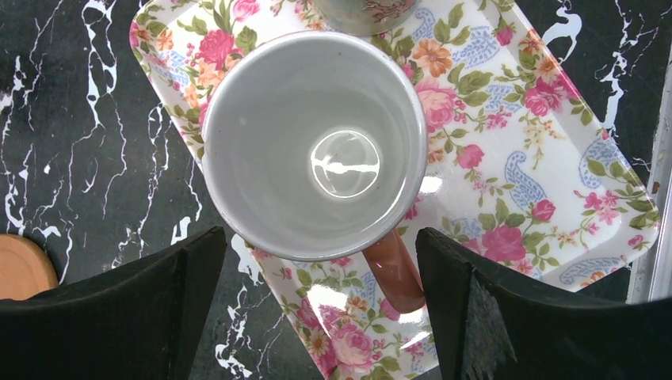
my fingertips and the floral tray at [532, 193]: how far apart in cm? 13.9
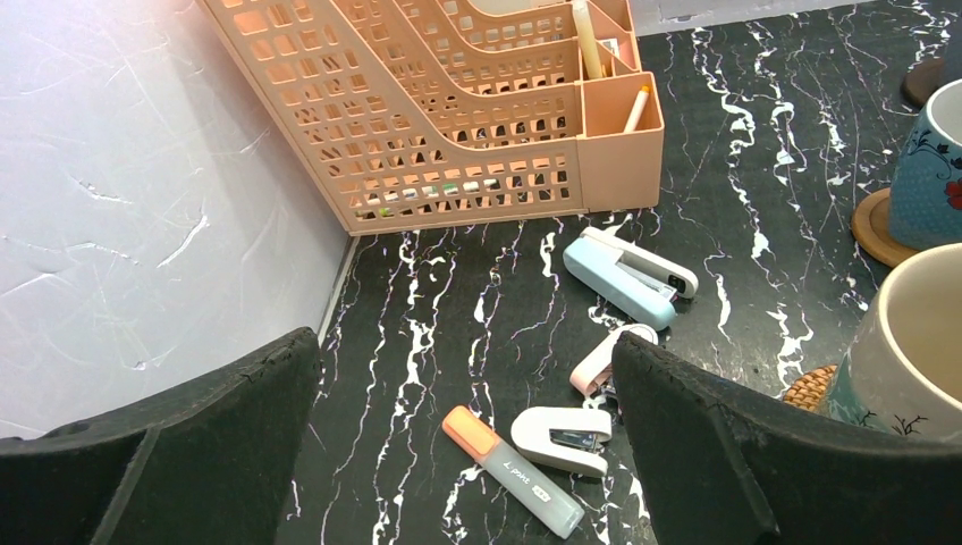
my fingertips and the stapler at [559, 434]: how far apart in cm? 21.3
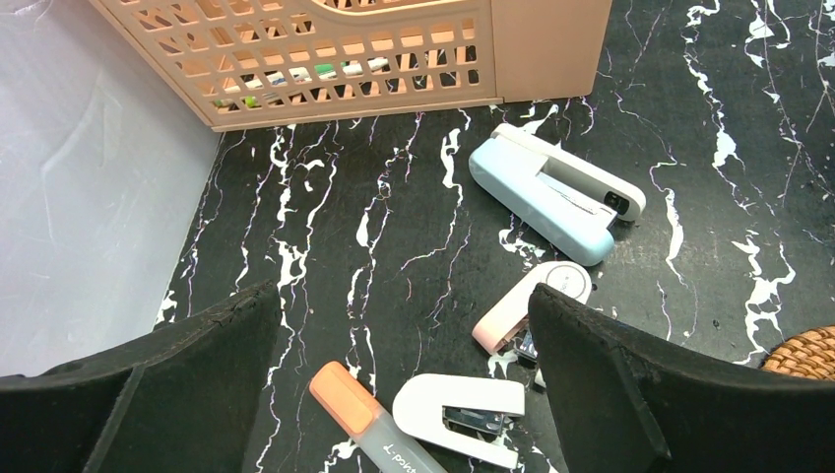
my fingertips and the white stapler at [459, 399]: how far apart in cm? 9.6
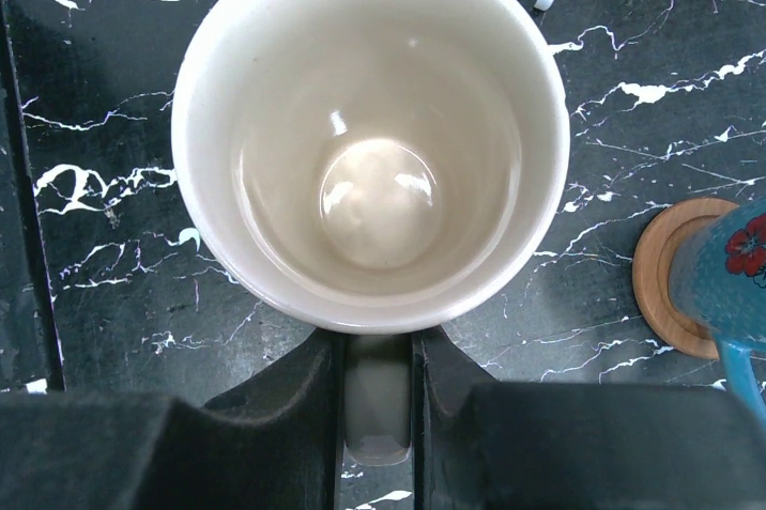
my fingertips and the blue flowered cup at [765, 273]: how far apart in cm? 14.4
